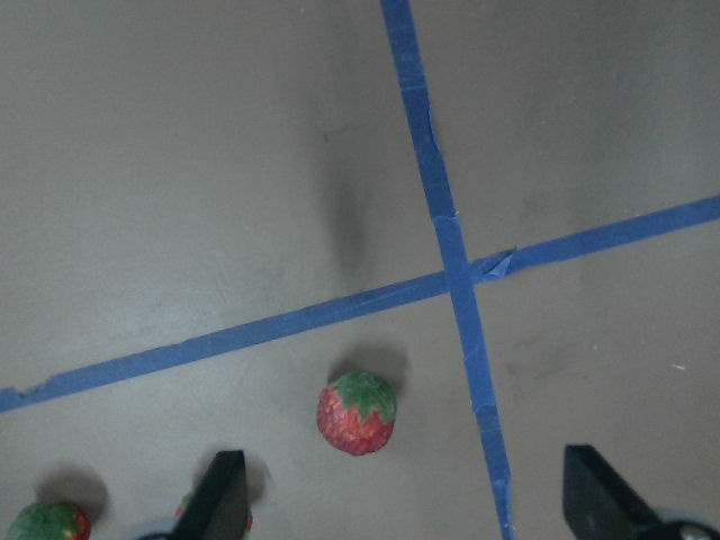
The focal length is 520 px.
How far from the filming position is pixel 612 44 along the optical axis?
7.52 inches

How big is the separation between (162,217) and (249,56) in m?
0.068

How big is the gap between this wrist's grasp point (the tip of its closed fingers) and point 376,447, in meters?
0.041

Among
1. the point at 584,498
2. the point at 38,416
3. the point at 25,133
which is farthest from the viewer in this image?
the point at 38,416

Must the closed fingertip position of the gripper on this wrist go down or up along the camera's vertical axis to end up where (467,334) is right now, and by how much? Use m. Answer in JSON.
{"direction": "up", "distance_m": 0.032}

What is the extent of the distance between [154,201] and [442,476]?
171 mm

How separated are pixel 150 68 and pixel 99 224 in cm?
6.1

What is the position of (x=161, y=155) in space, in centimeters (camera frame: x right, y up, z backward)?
(-7.4, 4.3, -19.3)

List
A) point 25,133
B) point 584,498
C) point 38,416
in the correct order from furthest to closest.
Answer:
point 38,416 > point 25,133 > point 584,498

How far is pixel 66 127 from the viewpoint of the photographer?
18.8 centimetres

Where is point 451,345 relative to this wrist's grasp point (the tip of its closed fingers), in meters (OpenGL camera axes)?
(0.026, 0.027, -0.060)

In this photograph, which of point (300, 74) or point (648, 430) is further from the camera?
point (648, 430)

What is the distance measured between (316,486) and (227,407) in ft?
0.181

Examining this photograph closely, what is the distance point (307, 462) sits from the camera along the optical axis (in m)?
0.232

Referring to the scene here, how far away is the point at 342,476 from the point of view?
0.770ft

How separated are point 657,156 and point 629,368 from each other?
0.091 meters

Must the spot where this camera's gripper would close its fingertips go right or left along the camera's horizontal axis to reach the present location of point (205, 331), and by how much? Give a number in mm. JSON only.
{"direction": "left", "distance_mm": 76}

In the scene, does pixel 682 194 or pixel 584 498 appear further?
pixel 682 194

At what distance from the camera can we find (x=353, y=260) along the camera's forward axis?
0.681 ft

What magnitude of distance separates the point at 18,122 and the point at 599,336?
9.52 inches

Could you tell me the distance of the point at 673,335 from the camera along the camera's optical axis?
0.225 metres

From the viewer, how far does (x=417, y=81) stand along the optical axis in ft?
0.626

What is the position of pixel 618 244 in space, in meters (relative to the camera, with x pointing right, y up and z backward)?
(0.104, 0.011, -0.212)

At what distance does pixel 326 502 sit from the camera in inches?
9.36

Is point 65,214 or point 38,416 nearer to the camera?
point 65,214

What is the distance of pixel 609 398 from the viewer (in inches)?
9.11

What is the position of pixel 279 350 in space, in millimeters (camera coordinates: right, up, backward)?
(-34, -32, -216)
